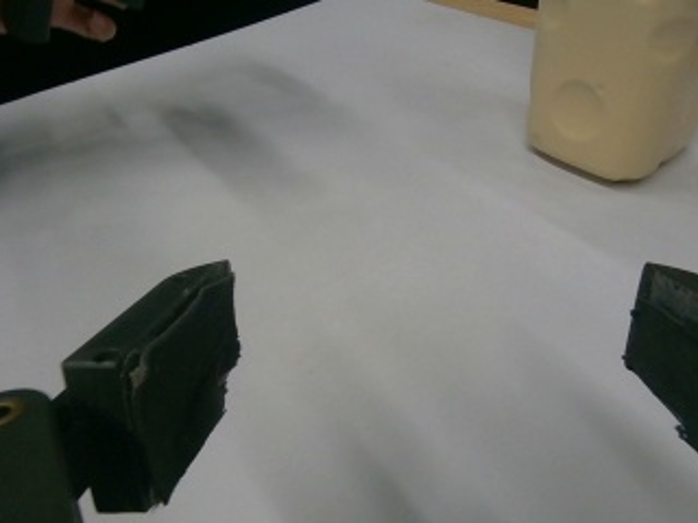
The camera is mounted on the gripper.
[INFO] the surface at column 293, row 319 or the surface at column 5, row 168 nearer camera: The surface at column 293, row 319
[INFO] sensor-to-surface at column 9, row 404 distance: 6 cm
[INFO] the surface at column 393, row 92 z-depth: 39 cm
[INFO] depth of the surface at column 243, row 454: 19 cm
